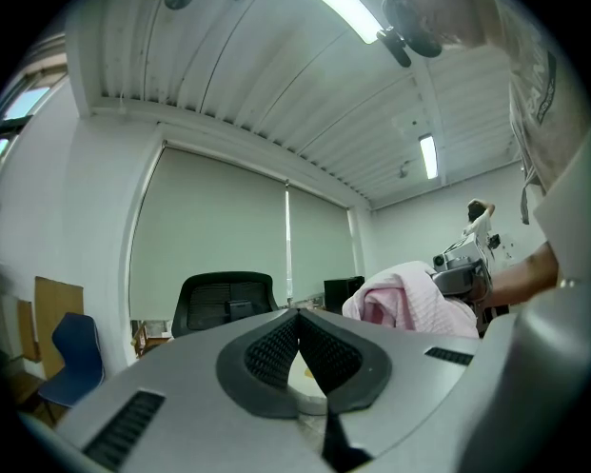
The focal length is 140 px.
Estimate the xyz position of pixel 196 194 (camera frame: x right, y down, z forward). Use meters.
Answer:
(-1.096, -0.467, 1.382)

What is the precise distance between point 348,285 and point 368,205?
2803mm

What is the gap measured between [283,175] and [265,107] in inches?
39.34

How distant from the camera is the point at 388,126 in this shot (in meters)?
1.505

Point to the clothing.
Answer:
[411,298]

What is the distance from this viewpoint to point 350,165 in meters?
2.375

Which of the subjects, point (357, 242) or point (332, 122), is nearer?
point (332, 122)

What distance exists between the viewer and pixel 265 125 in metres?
1.574

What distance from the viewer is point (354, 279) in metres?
1.831

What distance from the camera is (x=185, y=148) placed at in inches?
52.34

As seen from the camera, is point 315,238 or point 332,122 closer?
point 332,122

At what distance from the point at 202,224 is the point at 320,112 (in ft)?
6.215

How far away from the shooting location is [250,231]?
5.629 ft

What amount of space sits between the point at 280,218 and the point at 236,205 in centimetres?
64.1

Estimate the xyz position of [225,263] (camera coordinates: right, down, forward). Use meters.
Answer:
(-0.756, 0.286, 1.442)

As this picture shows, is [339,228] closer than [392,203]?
Yes

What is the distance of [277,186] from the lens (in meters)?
2.148

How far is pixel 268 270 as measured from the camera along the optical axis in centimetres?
175.2
